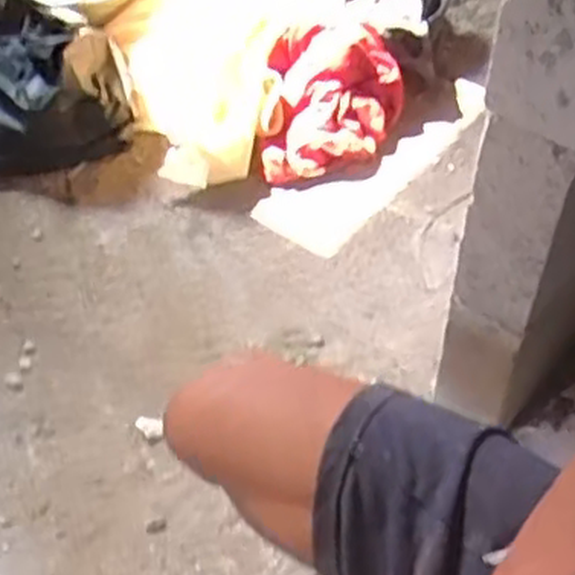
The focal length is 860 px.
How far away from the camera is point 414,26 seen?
3.877ft

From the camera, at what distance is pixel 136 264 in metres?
1.06

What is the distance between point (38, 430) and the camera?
91.9 centimetres

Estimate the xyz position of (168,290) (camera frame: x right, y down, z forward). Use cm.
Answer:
(-14.2, 0.3, 103.5)

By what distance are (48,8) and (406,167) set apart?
53.7 centimetres

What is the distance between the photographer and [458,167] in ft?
3.81

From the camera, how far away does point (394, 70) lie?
115.3 cm

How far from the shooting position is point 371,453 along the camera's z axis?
1.817 feet

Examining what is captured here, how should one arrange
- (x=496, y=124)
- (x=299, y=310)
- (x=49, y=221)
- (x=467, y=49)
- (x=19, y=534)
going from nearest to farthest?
(x=496, y=124), (x=19, y=534), (x=299, y=310), (x=49, y=221), (x=467, y=49)

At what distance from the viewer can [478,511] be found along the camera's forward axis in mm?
532

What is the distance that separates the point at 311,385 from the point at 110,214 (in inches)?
22.63

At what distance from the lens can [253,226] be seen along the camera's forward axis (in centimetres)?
109.0

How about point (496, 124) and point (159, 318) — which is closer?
point (496, 124)

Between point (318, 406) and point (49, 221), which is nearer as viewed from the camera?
point (318, 406)

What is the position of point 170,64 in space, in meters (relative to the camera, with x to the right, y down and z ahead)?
(-0.173, -0.328, 1.250)

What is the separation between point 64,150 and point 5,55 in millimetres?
151

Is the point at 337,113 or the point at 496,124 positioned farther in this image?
the point at 337,113

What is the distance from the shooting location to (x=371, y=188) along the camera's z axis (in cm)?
112.9

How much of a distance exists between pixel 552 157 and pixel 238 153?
0.63m

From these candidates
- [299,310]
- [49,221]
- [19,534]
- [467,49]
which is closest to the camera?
[19,534]

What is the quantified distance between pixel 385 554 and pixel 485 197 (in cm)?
26.3

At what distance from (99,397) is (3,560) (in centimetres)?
18.6

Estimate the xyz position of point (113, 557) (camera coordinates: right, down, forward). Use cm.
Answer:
(-16.2, 25.2, 83.2)
